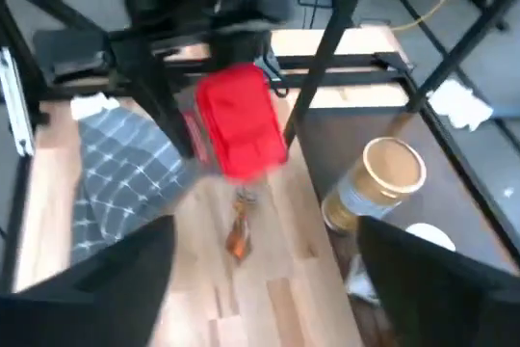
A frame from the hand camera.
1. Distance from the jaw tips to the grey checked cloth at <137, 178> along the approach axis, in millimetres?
298 millimetres
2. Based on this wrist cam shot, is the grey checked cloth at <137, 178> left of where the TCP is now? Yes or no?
yes
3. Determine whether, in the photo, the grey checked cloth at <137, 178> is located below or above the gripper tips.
above
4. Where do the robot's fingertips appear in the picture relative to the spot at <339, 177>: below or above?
below
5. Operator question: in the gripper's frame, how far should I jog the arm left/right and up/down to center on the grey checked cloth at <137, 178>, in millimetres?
148 millimetres left, 97 millimetres down
